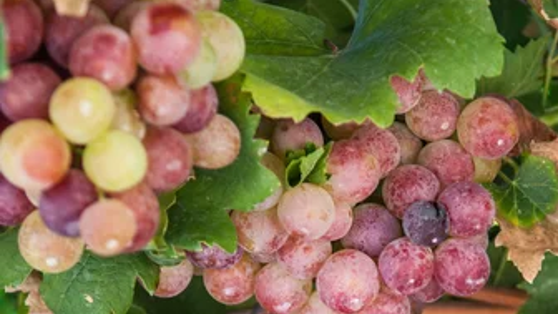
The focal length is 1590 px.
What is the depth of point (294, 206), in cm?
47.5
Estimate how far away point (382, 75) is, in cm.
47.6
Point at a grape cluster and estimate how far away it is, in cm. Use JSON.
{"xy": [369, 306], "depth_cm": 50.4}
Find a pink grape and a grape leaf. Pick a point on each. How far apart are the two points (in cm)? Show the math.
Pink grape: pixel (165, 39), depth ≈ 41.6 cm
Grape leaf: pixel (377, 32), depth ≈ 50.0 cm
Offset in the image plane ≈ 6.0 cm
Depth offset = 50.0 − 41.6 = 8.4 cm
Distance = √(offset in the image plane² + depth offset²) = √(6.0² + 8.4²) = 10.3 cm
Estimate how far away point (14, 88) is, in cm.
41.6
